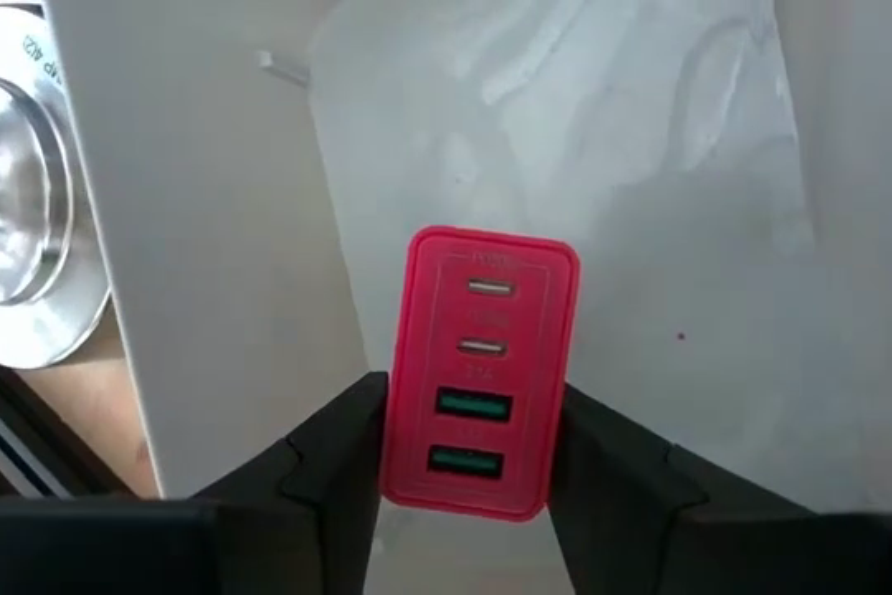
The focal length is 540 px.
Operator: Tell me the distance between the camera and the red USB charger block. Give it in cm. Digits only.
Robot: 8.5
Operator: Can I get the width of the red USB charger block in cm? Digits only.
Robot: 2.7
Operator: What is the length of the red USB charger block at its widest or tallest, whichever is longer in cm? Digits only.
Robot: 4.6
